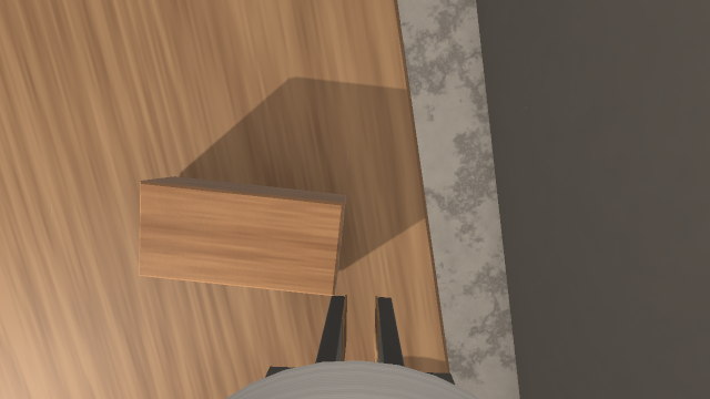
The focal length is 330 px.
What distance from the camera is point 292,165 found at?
0.163 metres

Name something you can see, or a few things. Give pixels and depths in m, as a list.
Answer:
- block (240, 234): 0.138 m

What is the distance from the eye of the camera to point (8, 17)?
0.153 m

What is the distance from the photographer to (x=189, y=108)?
15.9 centimetres

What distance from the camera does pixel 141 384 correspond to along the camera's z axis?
18.0 centimetres

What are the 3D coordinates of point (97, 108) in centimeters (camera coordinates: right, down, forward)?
(-12.6, -4.5, 15.9)

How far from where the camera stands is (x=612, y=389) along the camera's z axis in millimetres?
562

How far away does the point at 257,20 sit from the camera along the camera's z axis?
6.04 inches

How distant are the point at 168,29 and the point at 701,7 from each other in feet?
1.596

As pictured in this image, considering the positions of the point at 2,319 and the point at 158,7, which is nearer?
the point at 158,7

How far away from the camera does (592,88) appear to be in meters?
0.492

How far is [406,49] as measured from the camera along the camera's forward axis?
0.854 m

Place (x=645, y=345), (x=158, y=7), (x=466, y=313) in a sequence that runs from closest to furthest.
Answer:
(x=158, y=7) → (x=645, y=345) → (x=466, y=313)

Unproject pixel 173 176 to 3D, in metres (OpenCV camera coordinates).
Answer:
(-0.089, -0.011, 0.161)

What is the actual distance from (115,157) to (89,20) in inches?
2.55

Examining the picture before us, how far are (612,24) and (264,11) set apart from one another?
0.504m

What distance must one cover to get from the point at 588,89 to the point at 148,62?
58.3 centimetres

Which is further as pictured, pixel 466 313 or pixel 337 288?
pixel 466 313
